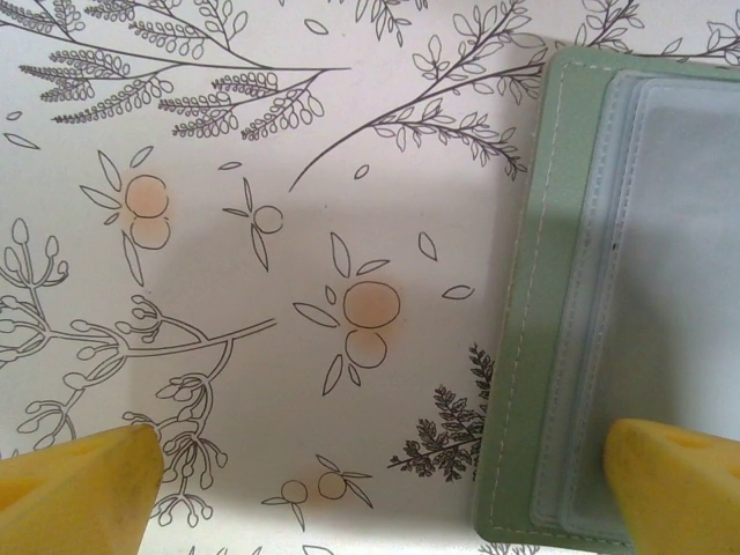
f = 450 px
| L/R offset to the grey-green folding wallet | right 5.1 cm |
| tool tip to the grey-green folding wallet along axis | 1.2 cm |
